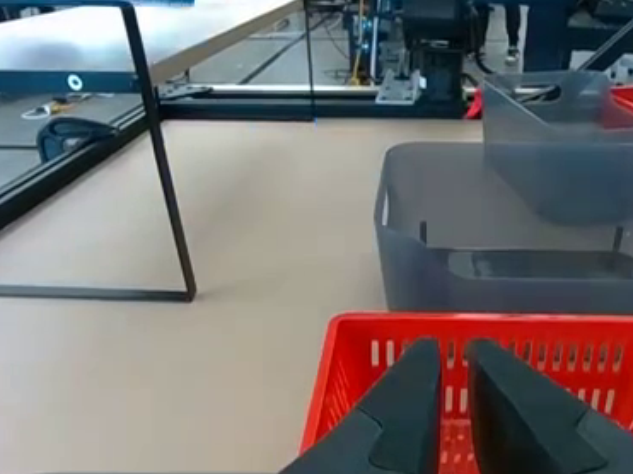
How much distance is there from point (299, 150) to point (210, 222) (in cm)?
18.8

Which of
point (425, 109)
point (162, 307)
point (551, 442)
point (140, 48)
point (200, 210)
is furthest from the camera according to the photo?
point (425, 109)

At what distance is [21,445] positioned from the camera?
296 mm

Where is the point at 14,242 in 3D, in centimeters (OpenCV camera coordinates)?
(-24.3, 0.6, 49.3)

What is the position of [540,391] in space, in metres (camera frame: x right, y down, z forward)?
(0.032, 0.022, 0.074)

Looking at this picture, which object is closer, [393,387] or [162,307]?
[393,387]

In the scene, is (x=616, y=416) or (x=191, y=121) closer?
(x=616, y=416)

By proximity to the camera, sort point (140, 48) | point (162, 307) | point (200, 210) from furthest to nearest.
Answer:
point (200, 210) > point (162, 307) > point (140, 48)

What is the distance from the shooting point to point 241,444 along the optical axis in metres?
0.28

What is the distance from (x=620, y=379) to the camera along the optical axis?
23.6cm

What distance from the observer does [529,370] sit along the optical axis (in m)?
0.08

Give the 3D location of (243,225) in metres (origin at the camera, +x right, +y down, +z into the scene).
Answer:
(-0.061, -0.009, 0.493)

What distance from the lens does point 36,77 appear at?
31.8 centimetres

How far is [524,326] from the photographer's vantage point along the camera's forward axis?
23.6cm

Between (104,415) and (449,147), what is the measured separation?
0.27 metres

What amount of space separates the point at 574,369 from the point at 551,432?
20.5 cm

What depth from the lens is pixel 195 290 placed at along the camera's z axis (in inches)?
15.74

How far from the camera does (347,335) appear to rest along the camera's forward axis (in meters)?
0.25

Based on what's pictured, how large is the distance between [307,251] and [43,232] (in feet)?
0.75

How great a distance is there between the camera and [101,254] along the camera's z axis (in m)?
0.46

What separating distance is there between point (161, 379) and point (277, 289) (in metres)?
0.10

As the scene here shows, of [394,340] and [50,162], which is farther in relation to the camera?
[50,162]
